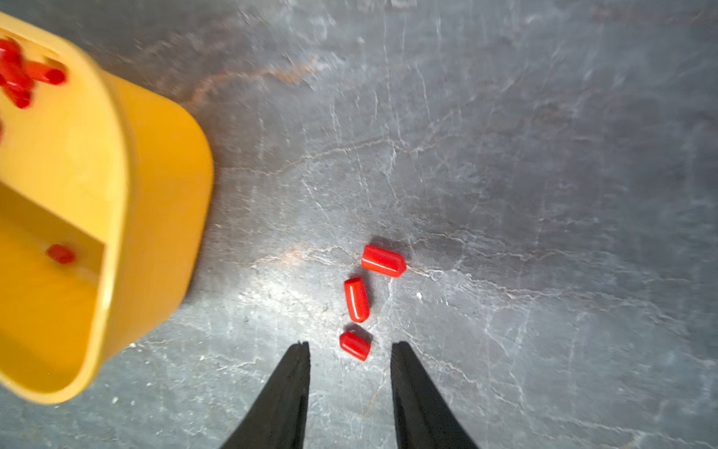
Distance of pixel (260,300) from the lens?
17.0 cm.

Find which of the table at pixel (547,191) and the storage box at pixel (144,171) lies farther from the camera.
The table.

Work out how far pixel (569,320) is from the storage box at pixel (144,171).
21.0 cm.

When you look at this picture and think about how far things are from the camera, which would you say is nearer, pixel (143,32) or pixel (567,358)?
Pixel (567,358).

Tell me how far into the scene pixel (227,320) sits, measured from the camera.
17.8 cm.

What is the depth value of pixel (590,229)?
12.9 cm.

